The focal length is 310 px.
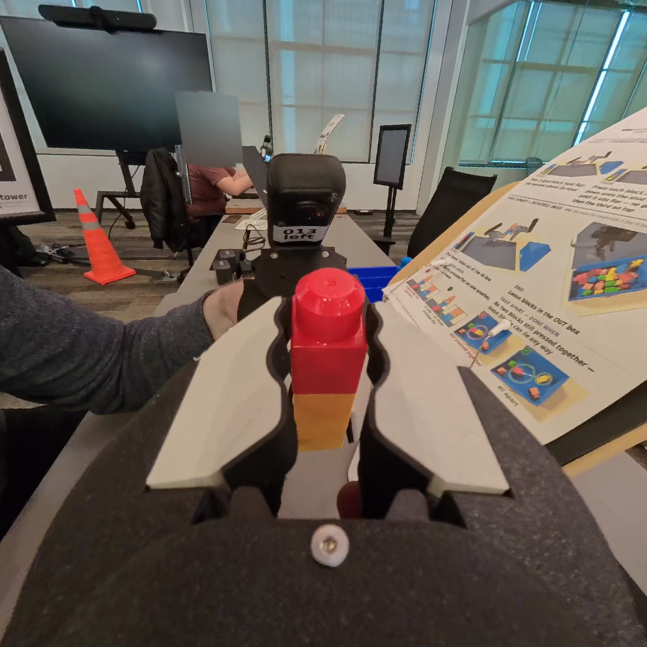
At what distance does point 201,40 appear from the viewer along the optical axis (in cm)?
296.3

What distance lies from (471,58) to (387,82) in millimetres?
1162

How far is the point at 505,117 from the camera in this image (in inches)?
189.97

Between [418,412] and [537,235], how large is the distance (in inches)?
13.00

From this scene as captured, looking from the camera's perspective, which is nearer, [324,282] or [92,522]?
[92,522]

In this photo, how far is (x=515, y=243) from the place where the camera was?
0.335 metres

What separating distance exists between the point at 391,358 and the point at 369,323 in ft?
0.100

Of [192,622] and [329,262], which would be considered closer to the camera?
[192,622]

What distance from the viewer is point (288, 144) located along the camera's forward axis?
4.799m

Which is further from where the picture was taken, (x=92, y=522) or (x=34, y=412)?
(x=34, y=412)

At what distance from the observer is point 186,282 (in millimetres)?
1010

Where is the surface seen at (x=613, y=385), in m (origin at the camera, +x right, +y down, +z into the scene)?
(0.183, 0.040, 0.192)

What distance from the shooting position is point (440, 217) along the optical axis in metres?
1.478

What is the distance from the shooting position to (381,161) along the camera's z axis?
75.35 inches

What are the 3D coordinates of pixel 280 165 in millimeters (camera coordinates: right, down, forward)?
(-23, -85, 171)

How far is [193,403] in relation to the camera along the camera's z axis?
0.078 metres

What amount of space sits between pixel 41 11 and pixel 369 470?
4376 millimetres

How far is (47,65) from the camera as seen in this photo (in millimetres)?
2945

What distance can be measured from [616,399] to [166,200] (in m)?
2.522

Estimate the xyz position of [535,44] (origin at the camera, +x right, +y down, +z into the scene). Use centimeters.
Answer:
(296.9, -387.8, 439.7)

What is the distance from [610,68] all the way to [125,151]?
6.658 m

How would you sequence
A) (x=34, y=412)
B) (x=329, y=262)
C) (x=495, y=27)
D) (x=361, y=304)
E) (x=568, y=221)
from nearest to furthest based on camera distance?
(x=361, y=304) < (x=329, y=262) < (x=568, y=221) < (x=34, y=412) < (x=495, y=27)

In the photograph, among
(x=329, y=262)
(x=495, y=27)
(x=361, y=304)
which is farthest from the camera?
(x=495, y=27)
